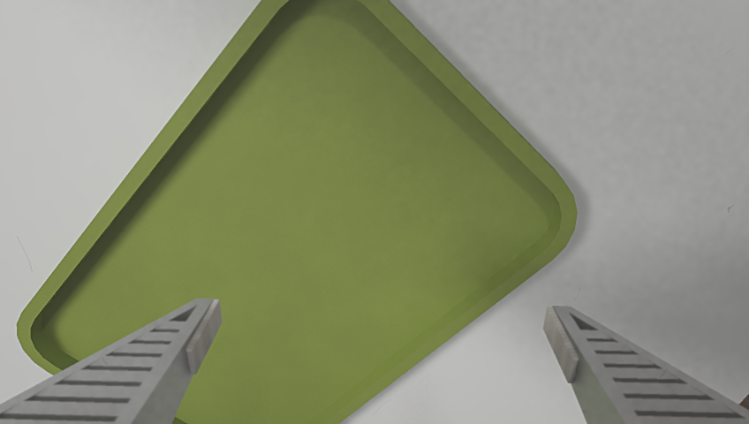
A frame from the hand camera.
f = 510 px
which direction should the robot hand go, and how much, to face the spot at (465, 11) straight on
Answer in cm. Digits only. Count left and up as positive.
[-3.1, 6.3]
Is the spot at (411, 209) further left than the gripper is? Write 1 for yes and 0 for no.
0
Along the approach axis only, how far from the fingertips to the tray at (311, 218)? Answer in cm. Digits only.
11.4
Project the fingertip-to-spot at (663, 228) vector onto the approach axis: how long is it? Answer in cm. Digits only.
11.9
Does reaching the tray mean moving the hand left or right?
left
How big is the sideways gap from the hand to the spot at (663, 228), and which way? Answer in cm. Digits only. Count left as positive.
-13.1
